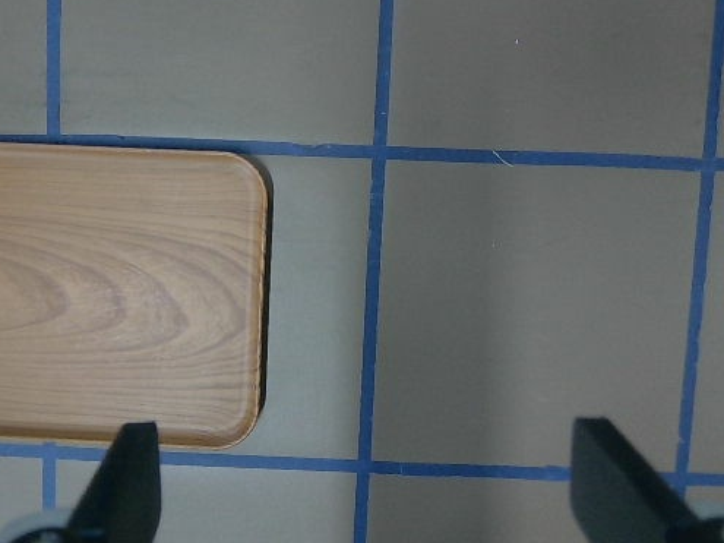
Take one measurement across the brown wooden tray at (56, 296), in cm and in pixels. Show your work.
Physical span ~ 22.4 cm
Edge pixels: (51, 439), (63, 148)
Apparent span = sqrt((63 - 51)**2 + (439 - 148)**2) = 291 px
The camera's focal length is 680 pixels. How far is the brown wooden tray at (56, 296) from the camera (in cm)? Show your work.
Depth = focal length * physical span / apparent span = 680 * 22.4 / 291 = 52.3 cm
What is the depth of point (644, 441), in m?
0.516
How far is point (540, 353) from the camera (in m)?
0.512
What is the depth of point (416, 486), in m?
0.521
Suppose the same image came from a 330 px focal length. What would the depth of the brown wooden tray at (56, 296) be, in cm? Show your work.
Depth = focal length * physical span / apparent span = 330 * 22.4 / 291 = 25.4 cm
